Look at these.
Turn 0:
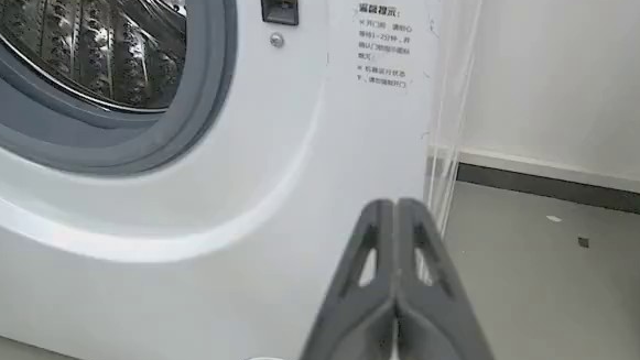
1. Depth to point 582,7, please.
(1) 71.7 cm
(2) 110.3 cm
1
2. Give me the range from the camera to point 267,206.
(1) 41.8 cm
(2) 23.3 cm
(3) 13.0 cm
1
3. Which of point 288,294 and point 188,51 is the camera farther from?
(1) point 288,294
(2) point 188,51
1
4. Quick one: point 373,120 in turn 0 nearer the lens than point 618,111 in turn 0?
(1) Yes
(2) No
1
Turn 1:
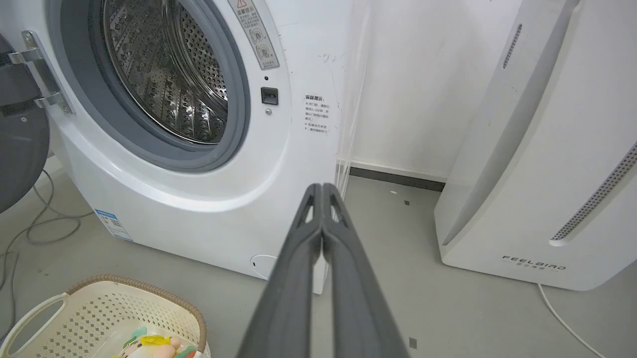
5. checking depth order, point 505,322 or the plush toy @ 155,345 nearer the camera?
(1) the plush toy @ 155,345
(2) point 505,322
1
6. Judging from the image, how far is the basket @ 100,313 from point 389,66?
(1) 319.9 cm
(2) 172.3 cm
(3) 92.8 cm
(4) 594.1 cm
3
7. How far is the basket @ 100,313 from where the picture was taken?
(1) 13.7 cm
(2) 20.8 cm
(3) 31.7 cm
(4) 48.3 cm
4
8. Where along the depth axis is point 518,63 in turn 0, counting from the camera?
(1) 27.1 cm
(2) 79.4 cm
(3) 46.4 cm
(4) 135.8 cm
2
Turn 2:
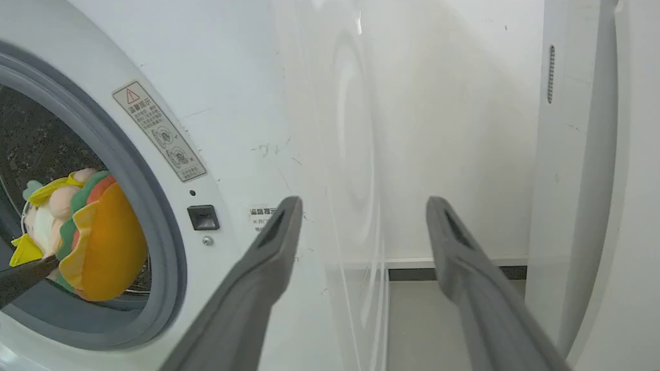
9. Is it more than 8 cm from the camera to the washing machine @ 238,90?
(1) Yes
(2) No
1
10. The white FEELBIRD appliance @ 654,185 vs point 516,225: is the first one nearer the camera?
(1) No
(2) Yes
2
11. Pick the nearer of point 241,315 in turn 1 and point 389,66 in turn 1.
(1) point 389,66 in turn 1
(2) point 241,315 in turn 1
2
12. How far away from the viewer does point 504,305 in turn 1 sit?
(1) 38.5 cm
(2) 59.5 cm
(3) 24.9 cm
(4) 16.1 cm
2
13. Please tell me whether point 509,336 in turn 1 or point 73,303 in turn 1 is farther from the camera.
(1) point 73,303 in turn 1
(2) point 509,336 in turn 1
2
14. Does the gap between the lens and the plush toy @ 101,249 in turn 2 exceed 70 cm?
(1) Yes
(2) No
2
